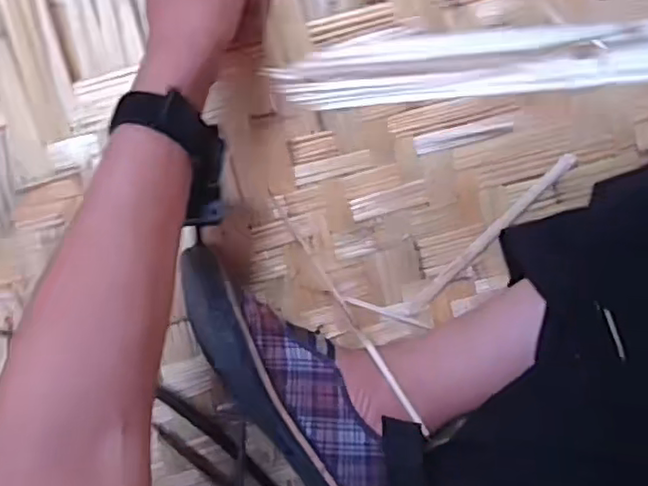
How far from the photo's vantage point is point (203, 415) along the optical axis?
1.840 ft

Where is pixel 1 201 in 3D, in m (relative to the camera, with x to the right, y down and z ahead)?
(-0.262, -0.034, 0.518)

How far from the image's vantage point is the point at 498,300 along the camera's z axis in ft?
1.682

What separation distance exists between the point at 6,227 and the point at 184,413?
8.52 inches

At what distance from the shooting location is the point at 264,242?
53.4 cm

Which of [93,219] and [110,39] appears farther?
[110,39]

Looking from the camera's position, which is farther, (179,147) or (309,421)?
(309,421)

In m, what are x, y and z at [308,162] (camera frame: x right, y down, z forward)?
(-0.013, -0.066, 0.526)

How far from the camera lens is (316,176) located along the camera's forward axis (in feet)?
1.736

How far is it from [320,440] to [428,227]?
0.191 m

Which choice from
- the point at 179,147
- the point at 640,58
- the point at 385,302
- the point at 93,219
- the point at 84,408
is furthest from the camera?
the point at 385,302

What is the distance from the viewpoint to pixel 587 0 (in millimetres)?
496

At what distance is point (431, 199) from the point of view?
537 millimetres

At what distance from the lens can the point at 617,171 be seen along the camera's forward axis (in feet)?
1.755

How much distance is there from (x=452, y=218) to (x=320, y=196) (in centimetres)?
11.1

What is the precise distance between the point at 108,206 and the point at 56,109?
0.216 m

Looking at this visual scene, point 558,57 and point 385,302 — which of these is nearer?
point 558,57

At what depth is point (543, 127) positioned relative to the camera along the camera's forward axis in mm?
526

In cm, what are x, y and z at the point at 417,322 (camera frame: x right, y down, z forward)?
(7.8, 6.6, 54.4)

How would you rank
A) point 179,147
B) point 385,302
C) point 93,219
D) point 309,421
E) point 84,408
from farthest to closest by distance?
point 385,302 → point 309,421 → point 179,147 → point 93,219 → point 84,408

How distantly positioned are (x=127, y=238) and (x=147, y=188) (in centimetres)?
3.0

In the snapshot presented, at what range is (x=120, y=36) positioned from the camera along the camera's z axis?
19.79 inches

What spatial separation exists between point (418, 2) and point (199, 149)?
221 millimetres
